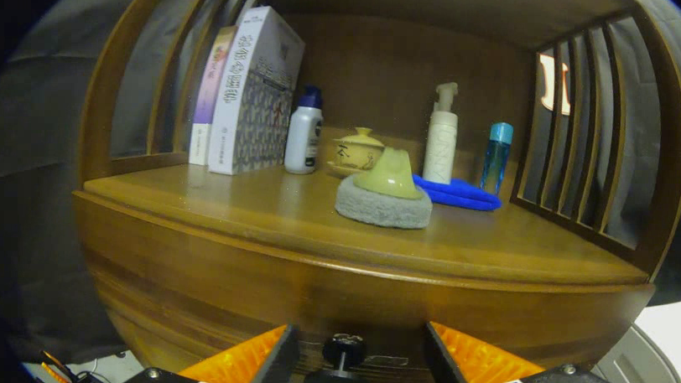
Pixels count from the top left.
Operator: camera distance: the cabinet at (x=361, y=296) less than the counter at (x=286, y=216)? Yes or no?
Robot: yes
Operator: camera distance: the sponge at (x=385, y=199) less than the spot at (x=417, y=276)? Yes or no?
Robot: no
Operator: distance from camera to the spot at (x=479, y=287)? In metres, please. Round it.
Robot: Roughly 0.13 m.
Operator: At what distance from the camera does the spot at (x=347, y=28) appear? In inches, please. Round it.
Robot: Looks like 17 in.
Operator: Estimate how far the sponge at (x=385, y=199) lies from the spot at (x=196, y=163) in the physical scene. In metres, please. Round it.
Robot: Somewhere around 0.29 m.
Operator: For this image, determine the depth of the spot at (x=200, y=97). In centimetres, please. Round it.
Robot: Looks like 33 cm.
